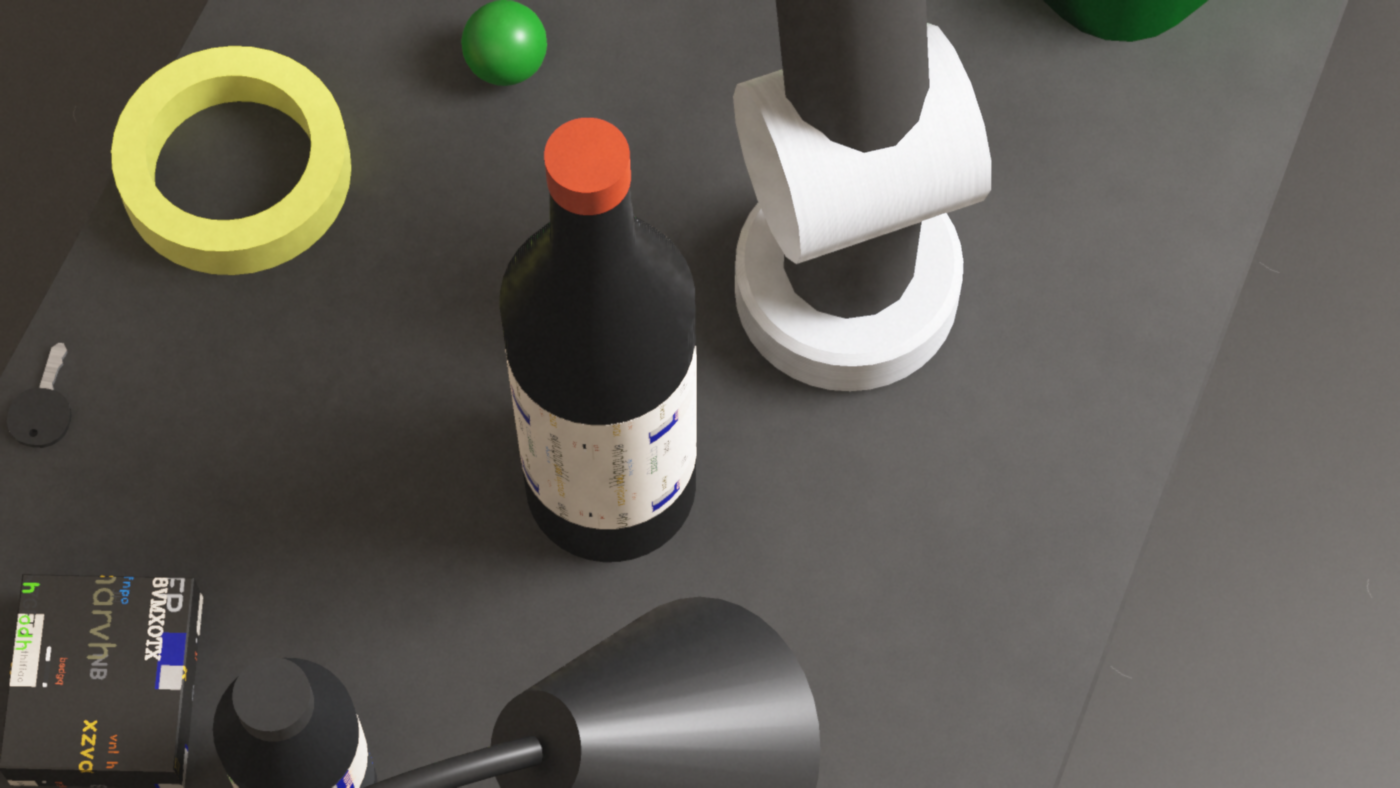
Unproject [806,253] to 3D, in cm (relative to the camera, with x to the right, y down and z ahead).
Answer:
(4.3, -5.7, 121.5)

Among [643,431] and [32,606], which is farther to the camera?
[32,606]

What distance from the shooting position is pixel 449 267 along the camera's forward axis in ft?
4.484

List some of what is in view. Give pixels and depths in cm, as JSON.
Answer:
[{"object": "bottle", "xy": [290, 729], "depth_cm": 114.7}]

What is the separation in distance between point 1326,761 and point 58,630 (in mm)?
945

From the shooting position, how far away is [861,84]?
1.164 metres

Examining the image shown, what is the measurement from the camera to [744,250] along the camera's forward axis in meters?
1.332

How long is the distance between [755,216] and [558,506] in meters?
0.171

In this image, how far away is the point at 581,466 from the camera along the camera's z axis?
1.211 meters

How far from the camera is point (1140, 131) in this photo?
1.396 metres

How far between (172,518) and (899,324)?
33.3cm

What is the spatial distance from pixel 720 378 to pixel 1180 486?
722 mm

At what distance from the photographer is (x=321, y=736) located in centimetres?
116.7

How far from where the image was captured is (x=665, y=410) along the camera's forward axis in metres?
1.183

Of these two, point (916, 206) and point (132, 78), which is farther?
point (132, 78)

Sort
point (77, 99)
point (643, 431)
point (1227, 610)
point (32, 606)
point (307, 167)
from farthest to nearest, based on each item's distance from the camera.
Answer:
1. point (77, 99)
2. point (1227, 610)
3. point (307, 167)
4. point (32, 606)
5. point (643, 431)

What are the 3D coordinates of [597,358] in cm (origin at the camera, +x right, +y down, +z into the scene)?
(-3.9, -1.3, 112.8)

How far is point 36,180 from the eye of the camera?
2.087m
